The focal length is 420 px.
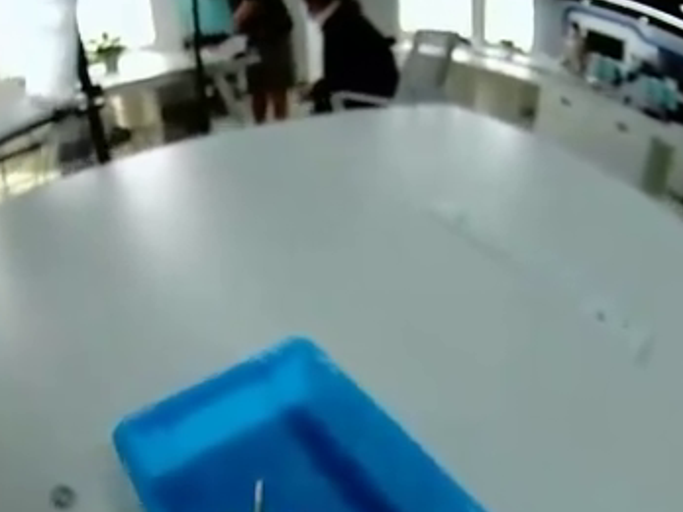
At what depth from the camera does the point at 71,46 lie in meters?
0.58

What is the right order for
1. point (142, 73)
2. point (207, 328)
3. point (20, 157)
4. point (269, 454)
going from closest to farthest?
point (269, 454), point (207, 328), point (142, 73), point (20, 157)

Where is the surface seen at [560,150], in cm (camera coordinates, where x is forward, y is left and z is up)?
(87.1, -52.4, 26.1)

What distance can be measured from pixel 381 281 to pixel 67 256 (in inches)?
13.39

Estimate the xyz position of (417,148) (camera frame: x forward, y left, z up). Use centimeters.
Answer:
(72.3, -13.9, 19.3)

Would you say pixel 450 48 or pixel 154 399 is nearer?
pixel 154 399

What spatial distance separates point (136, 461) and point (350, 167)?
1.703 feet

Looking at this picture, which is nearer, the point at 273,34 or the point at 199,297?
the point at 199,297

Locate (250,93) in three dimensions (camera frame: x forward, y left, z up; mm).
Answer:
(2299, 494, 977)

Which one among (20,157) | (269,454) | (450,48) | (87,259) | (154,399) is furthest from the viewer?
(20,157)

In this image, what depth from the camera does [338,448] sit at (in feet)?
0.74

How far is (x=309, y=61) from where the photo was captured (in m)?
3.92

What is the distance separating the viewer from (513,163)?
2.344 feet

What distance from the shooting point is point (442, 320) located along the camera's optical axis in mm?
342

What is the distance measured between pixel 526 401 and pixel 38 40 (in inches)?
43.02

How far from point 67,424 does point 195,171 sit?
445 millimetres

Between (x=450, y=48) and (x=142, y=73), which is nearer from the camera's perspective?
(x=450, y=48)

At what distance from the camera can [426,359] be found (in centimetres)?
30.4

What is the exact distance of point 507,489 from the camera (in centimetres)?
21.6

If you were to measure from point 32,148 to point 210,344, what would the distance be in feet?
13.40

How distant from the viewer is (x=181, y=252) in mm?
405

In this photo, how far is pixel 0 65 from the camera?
2.56 metres
